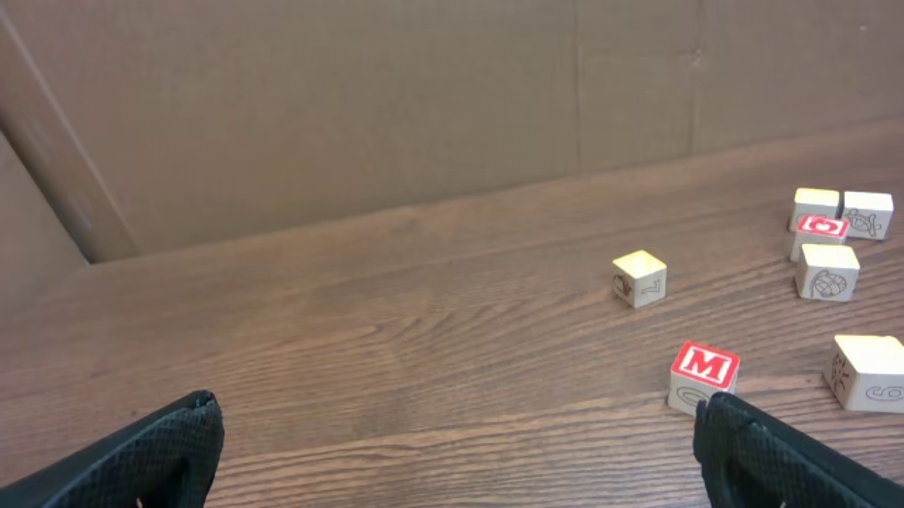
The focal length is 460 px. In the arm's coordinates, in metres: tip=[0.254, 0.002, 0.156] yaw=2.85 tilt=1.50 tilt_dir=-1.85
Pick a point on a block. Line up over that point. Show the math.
Block: pixel (708, 366)
Going straight down, the gripper lands: below the image
Offset right in the image: about 0.129 m
Offset up in the image: about 0.132 m
Image right, in the arm's axes = (cos(yaw), sin(yaw)) = (cos(2.85), sin(2.85)) = (-0.958, 0.287)
Image up, in the arm's axes = (-sin(yaw), cos(yaw)) = (-0.287, -0.958)
Move = offset right * image right + offset up * image up = 0.129 * (-0.958, 0.287) + 0.132 * (-0.287, -0.958) = (-0.161, -0.089) m
New position = tip + move = (0.254, 0.002) + (-0.161, -0.089) = (0.093, -0.087) m
Distance to move = sqrt((-0.161)^2 + (-0.089)^2) = 0.184 m
Lined up before the move (within 0.02 m)? 0.184 >= 0.02, so no
